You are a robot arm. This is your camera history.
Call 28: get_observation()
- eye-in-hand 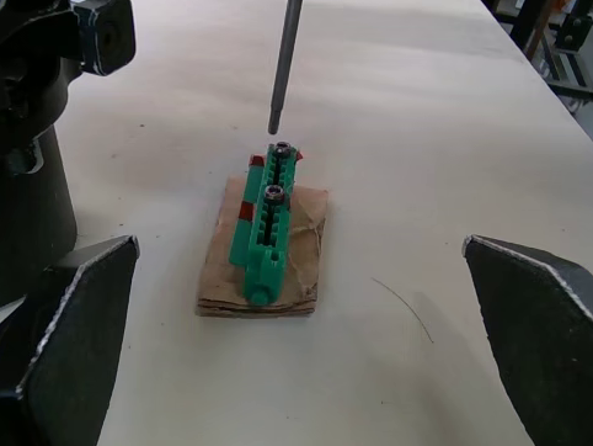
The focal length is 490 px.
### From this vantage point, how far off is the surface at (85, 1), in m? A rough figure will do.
0.08 meters.

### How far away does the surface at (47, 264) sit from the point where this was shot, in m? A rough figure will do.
0.11 meters.

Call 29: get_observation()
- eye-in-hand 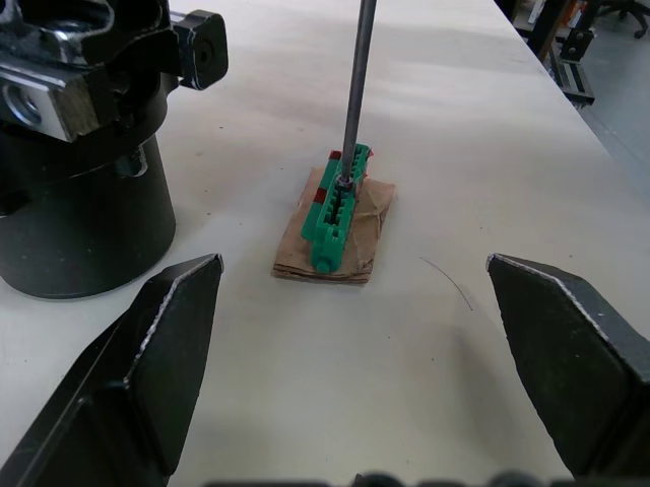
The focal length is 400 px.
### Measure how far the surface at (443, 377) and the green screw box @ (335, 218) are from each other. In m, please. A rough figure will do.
0.05 meters.

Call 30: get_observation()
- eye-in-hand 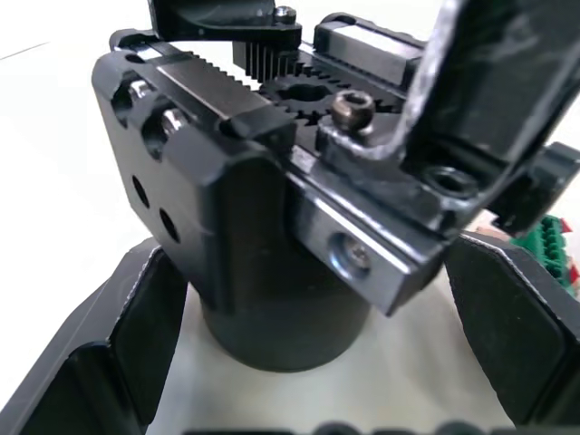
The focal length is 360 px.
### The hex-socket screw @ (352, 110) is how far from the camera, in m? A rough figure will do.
0.05 meters.

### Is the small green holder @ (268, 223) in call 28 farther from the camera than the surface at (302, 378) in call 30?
Yes.

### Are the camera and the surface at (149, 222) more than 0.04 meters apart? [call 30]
Yes.

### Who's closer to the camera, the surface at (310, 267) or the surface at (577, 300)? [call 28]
The surface at (577, 300).

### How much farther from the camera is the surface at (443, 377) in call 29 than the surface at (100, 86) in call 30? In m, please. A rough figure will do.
0.03 meters.

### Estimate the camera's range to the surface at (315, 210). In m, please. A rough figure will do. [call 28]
0.14 meters.

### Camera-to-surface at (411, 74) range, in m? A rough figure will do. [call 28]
0.23 meters.

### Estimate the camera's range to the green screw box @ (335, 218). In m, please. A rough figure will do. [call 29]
0.11 meters.

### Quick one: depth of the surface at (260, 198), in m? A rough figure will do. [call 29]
0.14 meters.

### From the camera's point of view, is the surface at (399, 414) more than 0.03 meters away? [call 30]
Yes.

